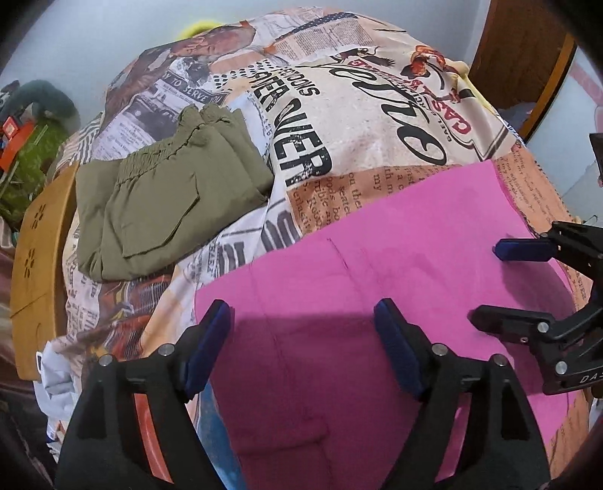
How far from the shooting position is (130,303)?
0.653 ft

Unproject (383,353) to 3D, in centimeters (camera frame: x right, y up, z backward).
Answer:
(3.9, -5.4, -9.9)

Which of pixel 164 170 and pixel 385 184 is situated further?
pixel 164 170

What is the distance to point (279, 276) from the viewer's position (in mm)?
133

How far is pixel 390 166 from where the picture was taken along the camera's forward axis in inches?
7.37

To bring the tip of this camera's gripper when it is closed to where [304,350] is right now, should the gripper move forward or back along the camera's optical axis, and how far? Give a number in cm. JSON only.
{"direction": "back", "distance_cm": 2.7}

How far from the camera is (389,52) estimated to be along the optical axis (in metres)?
0.309

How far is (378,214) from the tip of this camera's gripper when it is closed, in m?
0.086

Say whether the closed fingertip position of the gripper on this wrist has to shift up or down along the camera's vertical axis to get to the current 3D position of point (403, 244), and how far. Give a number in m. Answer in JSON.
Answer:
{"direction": "up", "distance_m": 0.034}

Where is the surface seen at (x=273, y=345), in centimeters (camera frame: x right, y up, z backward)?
(-1.4, -5.0, -10.5)

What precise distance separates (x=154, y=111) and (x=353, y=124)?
1.226ft

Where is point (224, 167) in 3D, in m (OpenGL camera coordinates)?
(-0.073, 0.070, -0.199)

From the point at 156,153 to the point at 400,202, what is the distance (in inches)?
11.82

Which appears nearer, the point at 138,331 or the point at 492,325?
the point at 492,325

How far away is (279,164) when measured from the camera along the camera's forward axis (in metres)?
0.187

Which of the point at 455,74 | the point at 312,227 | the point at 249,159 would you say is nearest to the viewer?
the point at 312,227

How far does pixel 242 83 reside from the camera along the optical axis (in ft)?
1.045

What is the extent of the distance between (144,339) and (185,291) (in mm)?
77

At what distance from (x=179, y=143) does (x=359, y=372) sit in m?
0.299

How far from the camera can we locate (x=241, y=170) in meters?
0.193

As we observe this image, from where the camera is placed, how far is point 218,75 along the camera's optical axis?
0.345 metres

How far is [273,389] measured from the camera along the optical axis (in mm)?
92

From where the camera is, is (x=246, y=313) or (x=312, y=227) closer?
(x=246, y=313)

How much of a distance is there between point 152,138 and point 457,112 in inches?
19.25

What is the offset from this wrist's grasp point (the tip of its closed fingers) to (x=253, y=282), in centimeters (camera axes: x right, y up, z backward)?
(-2.8, 1.2, 0.0)

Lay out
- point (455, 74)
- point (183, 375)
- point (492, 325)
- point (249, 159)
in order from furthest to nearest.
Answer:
point (455, 74), point (249, 159), point (492, 325), point (183, 375)

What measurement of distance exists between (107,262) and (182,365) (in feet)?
0.730
